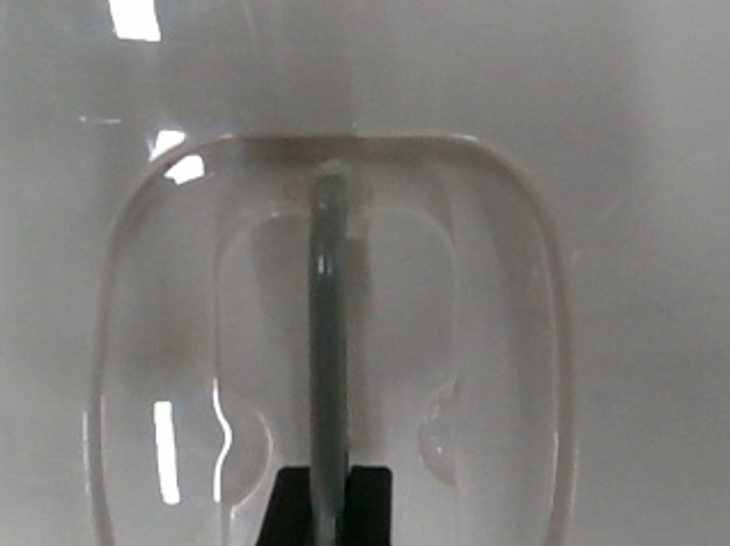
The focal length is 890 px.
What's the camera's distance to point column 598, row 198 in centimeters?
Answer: 20.8
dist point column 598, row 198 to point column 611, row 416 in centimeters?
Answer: 5.4
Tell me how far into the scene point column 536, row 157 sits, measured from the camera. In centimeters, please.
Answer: 20.5
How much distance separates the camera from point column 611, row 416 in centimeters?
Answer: 22.0
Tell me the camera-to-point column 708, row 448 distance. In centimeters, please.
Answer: 22.3
